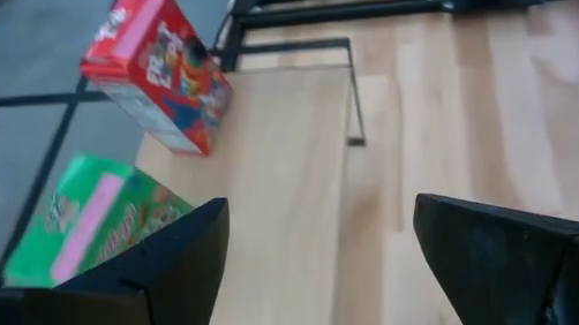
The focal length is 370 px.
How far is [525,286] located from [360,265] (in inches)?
14.23

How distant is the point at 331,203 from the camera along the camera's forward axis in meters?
0.290

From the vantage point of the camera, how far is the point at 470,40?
50.1cm

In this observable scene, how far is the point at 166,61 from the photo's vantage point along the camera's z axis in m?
0.268

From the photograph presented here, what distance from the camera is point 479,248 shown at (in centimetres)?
7.6

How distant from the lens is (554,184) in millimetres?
393

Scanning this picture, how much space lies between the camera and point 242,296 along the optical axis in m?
0.276

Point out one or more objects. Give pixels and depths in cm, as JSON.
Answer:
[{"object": "red box", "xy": [159, 72], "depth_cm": 26.3}, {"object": "green box", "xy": [87, 224], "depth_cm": 18.8}]

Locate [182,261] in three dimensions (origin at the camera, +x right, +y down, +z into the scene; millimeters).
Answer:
(-21, 19, 73)

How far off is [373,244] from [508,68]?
0.928 feet

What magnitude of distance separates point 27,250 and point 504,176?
0.433 m

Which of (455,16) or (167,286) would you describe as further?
(455,16)

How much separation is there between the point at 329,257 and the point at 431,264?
18.0cm

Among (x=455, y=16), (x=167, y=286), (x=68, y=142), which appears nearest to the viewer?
(x=167, y=286)

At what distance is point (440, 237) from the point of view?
0.300 feet

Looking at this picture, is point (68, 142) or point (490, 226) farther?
point (68, 142)

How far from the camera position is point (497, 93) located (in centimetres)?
45.5

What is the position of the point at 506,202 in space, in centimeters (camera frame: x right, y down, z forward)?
(23.2, 4.2, 39.9)
